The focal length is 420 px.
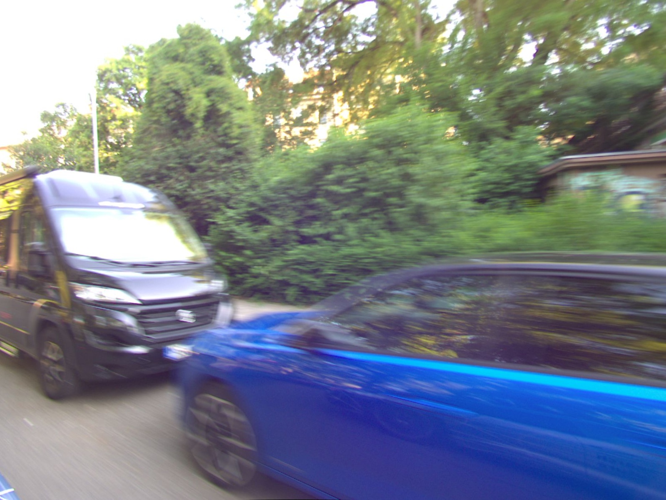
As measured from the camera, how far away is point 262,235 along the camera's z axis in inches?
389

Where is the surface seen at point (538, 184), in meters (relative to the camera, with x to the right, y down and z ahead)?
(5.83, -1.82, 12.35)

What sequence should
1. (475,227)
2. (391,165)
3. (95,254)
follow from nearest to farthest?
(95,254) → (475,227) → (391,165)

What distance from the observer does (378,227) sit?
866cm

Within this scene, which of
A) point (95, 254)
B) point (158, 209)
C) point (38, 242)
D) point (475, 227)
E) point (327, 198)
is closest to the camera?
point (95, 254)

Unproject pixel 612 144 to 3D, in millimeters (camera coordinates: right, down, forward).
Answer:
(10706, -3963, 16892)

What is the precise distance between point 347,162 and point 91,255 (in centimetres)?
699

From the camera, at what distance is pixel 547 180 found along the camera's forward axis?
39.9ft

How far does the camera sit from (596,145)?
1872cm

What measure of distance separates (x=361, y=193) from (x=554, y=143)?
912 cm

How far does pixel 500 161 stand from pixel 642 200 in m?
4.55

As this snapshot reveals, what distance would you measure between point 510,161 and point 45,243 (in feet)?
39.2

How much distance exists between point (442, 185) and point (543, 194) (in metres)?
6.38

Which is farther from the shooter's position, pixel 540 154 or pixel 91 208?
pixel 540 154

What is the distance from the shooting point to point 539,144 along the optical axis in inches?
505

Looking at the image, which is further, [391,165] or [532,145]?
[532,145]

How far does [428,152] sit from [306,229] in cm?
316

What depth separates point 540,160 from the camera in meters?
12.0

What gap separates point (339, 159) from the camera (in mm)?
9647

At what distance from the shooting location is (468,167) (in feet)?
30.0

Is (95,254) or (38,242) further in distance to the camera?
(38,242)

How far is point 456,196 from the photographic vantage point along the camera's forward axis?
787cm

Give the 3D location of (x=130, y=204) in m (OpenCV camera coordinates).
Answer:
(-2.59, -0.56, 5.12)
